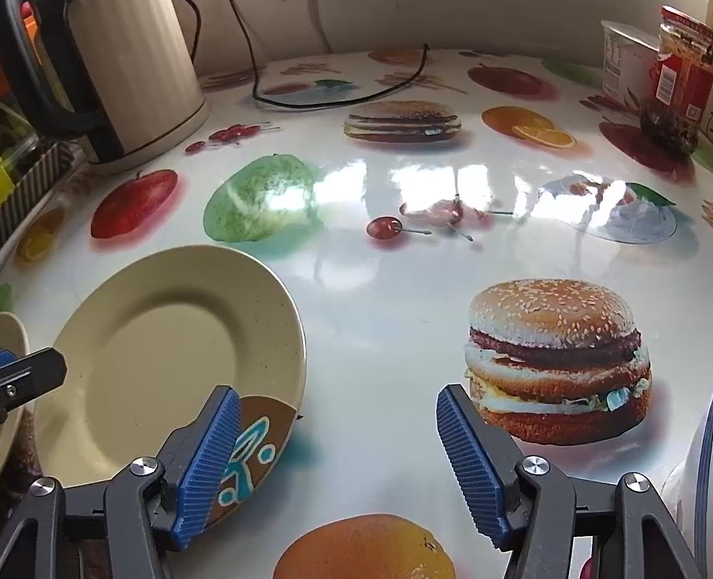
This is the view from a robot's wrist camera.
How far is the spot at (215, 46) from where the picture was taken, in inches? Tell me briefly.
Maybe 16.2 in.
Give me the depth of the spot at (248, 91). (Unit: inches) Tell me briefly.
Maybe 14.3 in.
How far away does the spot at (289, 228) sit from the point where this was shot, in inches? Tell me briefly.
8.2 in or so.
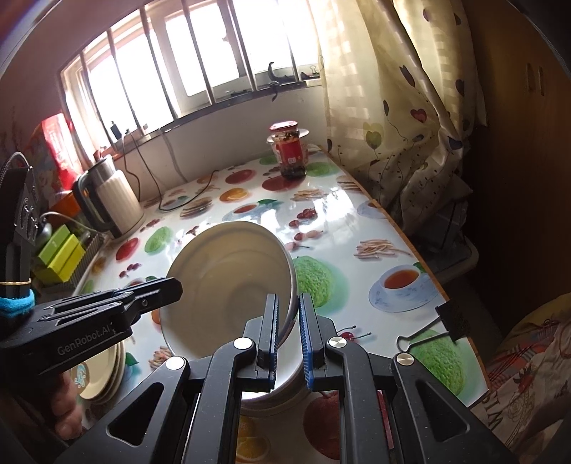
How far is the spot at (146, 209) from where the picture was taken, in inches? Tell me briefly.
Maybe 24.9 in.
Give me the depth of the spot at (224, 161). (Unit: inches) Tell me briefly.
Maybe 27.3 in.
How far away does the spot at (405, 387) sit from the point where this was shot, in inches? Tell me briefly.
1.9 in or so.
